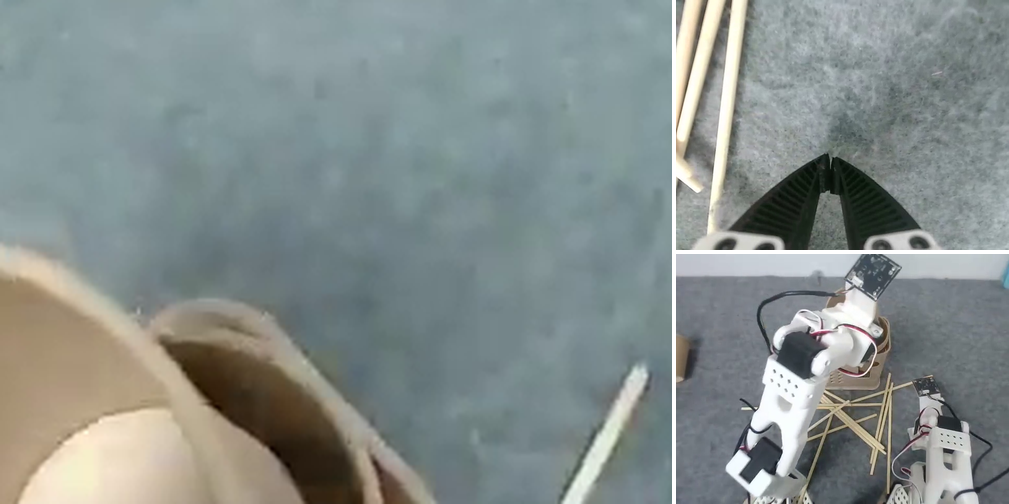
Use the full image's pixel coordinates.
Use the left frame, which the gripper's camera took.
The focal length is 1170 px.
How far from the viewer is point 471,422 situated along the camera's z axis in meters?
0.366

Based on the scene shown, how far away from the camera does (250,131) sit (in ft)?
1.397

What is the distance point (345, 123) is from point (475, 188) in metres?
0.053

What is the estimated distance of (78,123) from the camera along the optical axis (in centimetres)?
43.2

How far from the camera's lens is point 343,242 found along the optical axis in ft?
1.314

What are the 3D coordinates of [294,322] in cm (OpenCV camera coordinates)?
(-1.4, 2.4, 38.7)

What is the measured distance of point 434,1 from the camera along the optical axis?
0.450 metres

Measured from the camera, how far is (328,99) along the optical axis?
0.431 m

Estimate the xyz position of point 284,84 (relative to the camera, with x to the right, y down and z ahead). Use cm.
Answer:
(-1.9, -6.1, 43.5)

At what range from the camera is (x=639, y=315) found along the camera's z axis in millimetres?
381

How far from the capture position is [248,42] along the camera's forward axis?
0.446 meters

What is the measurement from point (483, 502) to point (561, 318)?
6.8 cm

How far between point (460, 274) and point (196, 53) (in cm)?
13.4

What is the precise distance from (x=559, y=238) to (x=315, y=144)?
0.092m

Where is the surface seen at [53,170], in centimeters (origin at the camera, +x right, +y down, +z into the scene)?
(-10.1, -2.9, 42.3)

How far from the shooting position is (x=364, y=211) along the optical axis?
406mm
